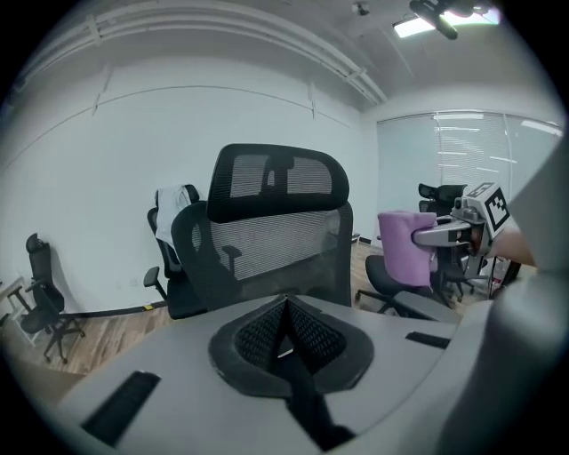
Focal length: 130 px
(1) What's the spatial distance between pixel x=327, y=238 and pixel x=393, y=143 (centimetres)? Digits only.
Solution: 254.9
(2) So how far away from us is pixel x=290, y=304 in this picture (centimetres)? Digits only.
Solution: 9.7
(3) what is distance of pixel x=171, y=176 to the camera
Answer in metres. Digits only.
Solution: 0.884
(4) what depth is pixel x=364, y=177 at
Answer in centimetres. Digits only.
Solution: 219.5
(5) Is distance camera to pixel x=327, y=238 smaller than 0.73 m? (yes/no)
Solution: yes
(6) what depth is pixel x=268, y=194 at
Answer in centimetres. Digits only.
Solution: 30.0
